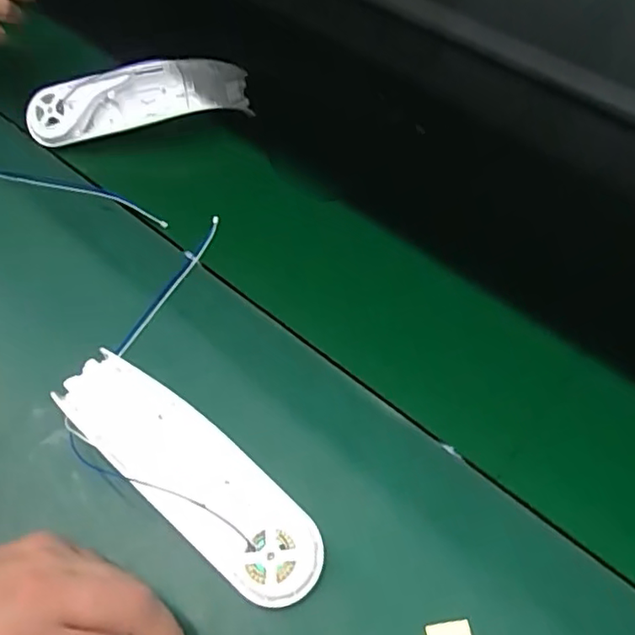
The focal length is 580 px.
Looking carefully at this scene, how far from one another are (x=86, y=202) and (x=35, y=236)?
48mm

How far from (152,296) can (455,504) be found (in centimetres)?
25.4

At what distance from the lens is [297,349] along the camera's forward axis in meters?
0.410

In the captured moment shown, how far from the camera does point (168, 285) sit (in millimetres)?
434

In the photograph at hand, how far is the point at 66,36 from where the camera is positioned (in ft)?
2.205

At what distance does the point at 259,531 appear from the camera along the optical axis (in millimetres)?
310

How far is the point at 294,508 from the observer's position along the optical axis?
1.044 feet

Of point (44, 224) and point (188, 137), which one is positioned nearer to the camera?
point (44, 224)

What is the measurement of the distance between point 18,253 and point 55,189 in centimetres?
6.3

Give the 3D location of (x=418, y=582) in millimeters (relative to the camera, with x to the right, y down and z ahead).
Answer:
(56, 149, 327)

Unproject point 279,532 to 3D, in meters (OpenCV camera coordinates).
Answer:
(-0.020, 0.114, 0.310)

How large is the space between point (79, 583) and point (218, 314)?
205 millimetres

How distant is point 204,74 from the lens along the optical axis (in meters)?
0.517

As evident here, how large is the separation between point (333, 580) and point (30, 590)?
0.156 m

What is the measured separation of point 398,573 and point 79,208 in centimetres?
36.9

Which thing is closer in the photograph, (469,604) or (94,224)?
(469,604)

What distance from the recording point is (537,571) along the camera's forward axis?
0.331m

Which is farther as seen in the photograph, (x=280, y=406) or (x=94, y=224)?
(x=94, y=224)

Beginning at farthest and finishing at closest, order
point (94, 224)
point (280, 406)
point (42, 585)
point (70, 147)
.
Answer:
point (70, 147) > point (94, 224) > point (280, 406) > point (42, 585)

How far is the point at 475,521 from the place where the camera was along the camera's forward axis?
34.8 cm

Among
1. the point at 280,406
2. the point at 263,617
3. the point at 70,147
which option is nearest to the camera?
the point at 263,617

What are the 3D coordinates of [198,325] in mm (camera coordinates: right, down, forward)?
(-86, 6, 421)

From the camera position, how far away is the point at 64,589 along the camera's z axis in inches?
10.14
